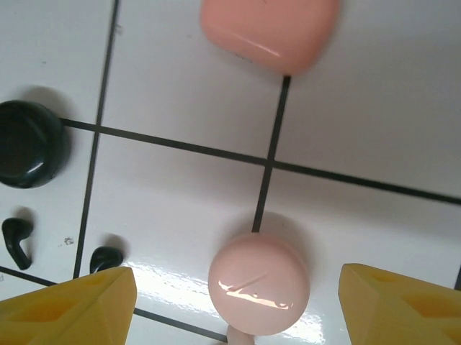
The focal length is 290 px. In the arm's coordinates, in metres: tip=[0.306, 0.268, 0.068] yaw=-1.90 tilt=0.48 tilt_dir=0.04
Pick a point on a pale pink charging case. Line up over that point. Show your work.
Pale pink charging case: pixel (282, 35)
Spot straight below the gripper: (252, 246)
Offset right in the picture ≈ 0.017 m
Offset up in the picture ≈ 0.093 m
Picture right, in the arm's axes = (cos(yaw), sin(yaw)) = (cos(-1.90), sin(-1.90)) = (-0.323, -0.946)
Picture up, in the arm's axes = (-sin(yaw), cos(yaw)) = (0.946, -0.323)
Move = offset right · picture right + offset up · picture up = 0.017 · (-0.323, -0.946) + 0.093 · (0.946, -0.323) = (0.082, -0.046) m
Goal = tip + move = (0.306, 0.268) + (0.082, -0.046) = (0.388, 0.222) m
Distance to move = √(0.082² + (-0.046)²) = 0.094 m
Already lined up (within 0.02 m)? 0.094 ≥ 0.02, so no
